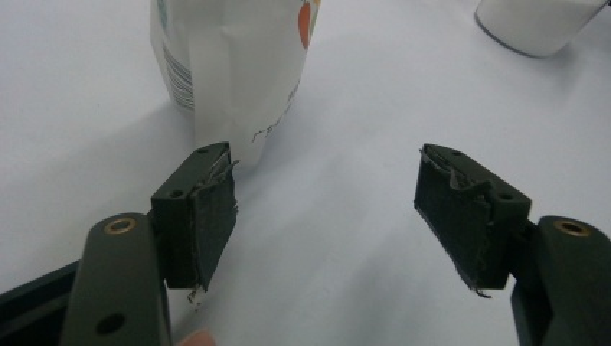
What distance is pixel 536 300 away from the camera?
64mm

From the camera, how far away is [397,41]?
226mm

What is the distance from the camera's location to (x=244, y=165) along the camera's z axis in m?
0.128

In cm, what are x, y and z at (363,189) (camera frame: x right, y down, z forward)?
(2.6, 0.8, 14.1)

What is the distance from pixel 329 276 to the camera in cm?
11.4

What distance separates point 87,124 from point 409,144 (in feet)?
0.491

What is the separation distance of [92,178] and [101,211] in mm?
15

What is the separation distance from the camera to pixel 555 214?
0.163m

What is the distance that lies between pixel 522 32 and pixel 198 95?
0.276 m

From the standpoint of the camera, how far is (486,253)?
0.246 feet

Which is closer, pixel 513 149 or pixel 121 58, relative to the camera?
pixel 121 58

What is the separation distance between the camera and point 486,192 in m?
0.076

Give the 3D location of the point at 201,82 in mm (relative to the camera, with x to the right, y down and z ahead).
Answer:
(-31, -27, 94)

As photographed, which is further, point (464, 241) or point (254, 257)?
point (254, 257)

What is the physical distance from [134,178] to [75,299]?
75 millimetres

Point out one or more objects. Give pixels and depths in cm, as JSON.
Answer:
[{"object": "pouch", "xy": [231, 65], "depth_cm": 9.1}]

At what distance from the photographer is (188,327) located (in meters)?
0.095

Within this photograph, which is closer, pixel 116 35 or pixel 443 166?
pixel 443 166
